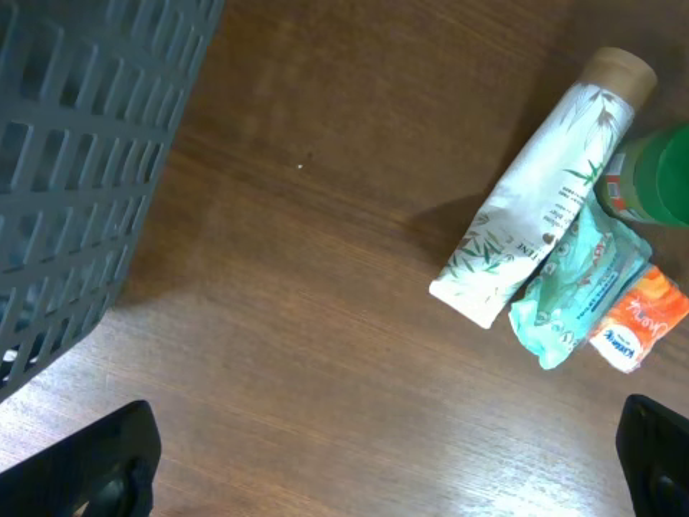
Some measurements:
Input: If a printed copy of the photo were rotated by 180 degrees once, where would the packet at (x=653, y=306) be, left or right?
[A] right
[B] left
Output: B
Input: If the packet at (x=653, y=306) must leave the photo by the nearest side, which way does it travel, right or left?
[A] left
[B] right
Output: B
